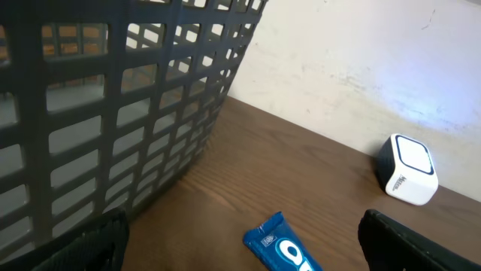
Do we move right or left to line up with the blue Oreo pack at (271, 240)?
It's right for the blue Oreo pack at (271, 240).
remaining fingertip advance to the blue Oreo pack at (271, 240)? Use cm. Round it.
12 centimeters forward.
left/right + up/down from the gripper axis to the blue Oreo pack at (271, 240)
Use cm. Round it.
It's 3 centimeters right and 15 centimeters down in the gripper's frame.
